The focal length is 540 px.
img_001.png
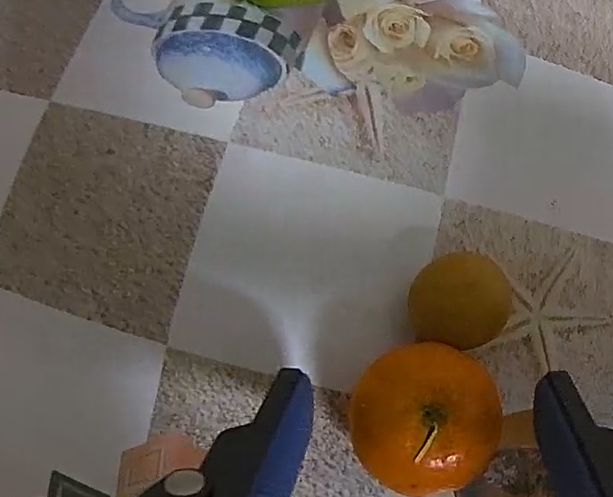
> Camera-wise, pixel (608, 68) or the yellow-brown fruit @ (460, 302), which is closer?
the yellow-brown fruit @ (460, 302)
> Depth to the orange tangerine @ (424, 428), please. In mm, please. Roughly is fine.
about 110 mm
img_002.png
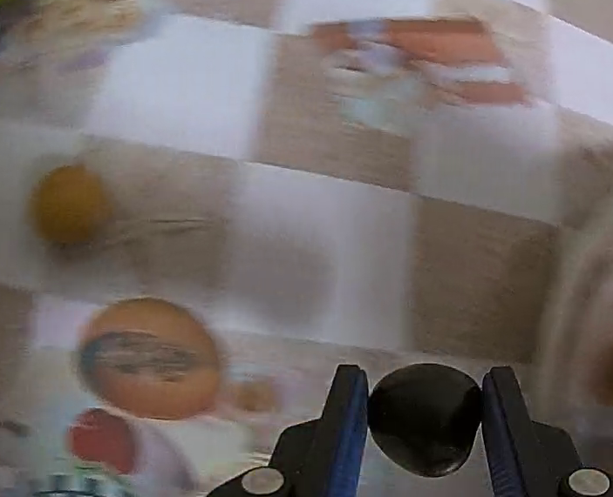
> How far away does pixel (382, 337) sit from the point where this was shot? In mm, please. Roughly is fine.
about 188 mm
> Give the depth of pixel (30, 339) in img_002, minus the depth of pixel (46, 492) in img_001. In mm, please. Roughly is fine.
37 mm
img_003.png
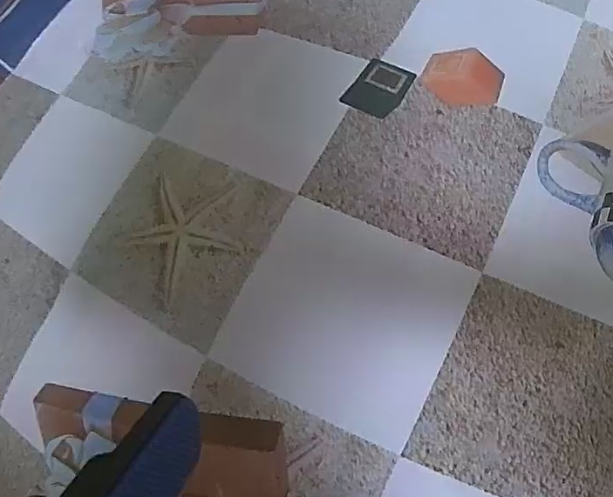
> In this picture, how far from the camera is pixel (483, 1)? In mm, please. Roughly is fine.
about 199 mm
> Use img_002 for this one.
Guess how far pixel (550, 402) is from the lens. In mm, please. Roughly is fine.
about 157 mm
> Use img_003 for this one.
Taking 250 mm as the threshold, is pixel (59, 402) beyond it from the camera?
no
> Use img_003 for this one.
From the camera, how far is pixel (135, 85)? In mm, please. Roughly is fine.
about 216 mm
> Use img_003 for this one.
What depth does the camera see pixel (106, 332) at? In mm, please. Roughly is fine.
about 176 mm
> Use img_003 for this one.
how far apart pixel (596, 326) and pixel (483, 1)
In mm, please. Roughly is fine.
about 141 mm
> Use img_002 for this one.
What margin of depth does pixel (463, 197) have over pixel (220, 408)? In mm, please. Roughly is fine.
about 35 mm
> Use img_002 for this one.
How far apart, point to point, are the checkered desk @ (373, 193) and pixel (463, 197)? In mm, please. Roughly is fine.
about 38 mm
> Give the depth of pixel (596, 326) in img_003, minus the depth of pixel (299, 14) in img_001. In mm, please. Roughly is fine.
-24 mm
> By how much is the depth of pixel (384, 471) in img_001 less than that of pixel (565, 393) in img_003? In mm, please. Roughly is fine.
27 mm
